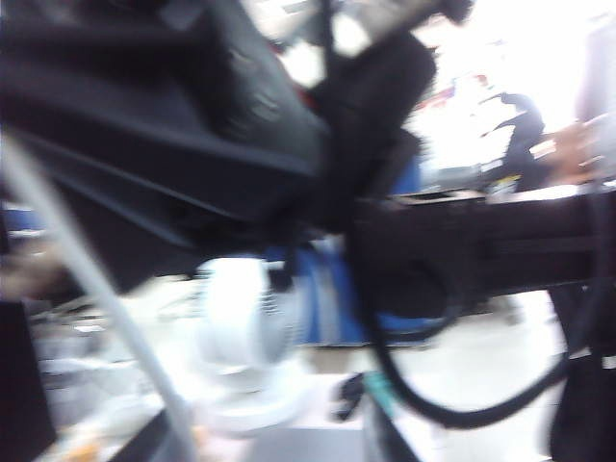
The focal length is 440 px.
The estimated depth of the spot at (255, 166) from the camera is 10 cm.
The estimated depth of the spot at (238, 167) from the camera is 10 cm.
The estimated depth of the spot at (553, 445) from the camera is 106 cm.
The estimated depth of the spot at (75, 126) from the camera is 8 cm.
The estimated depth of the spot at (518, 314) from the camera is 287 cm.
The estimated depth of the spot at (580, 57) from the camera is 382 cm.
